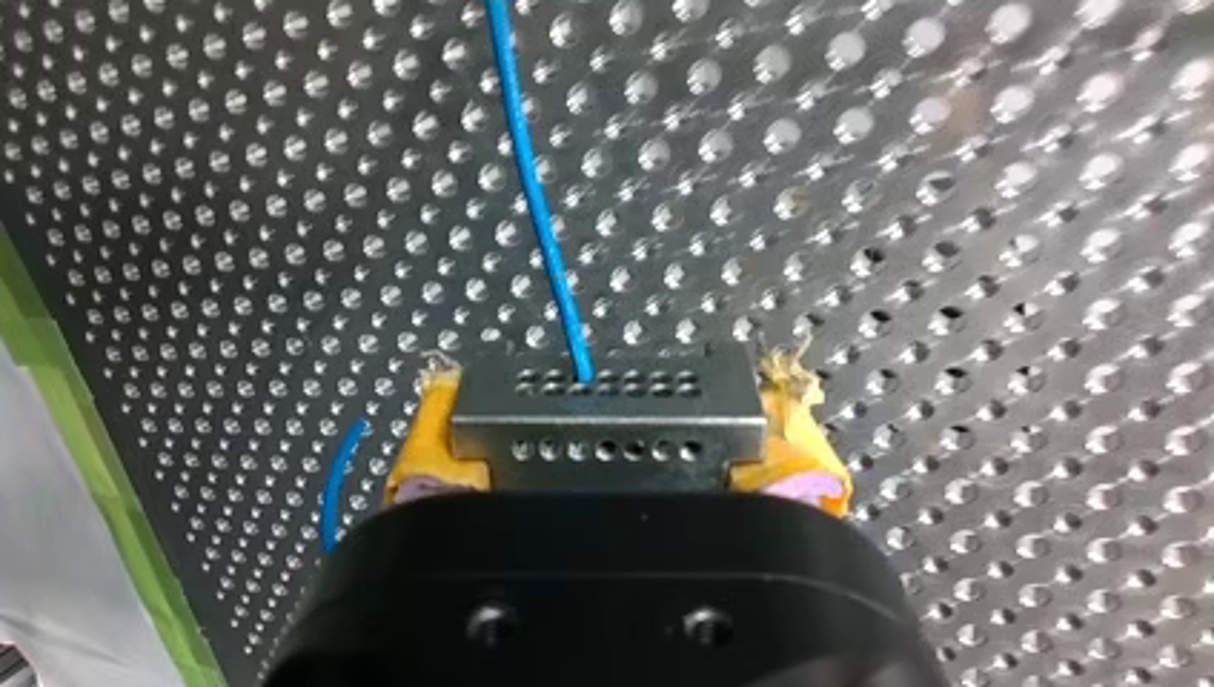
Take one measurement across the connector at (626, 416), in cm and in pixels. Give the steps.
Actual size ≈ 4.2 cm
Edge pixels: (453, 416), (763, 416)
Apparent size = 763 − 453 = 310 px
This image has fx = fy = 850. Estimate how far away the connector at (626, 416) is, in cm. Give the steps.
Depth = focal length × actual size ÷ apparent size = 850 × 4.2 ÷ 310 = 11.5 cm
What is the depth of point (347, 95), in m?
0.301
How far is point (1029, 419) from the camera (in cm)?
25.8
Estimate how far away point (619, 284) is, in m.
0.293
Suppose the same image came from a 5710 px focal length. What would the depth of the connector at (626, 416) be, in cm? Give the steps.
Depth = focal length × actual size ÷ apparent size = 5710 × 4.2 ÷ 310 = 77.4 cm
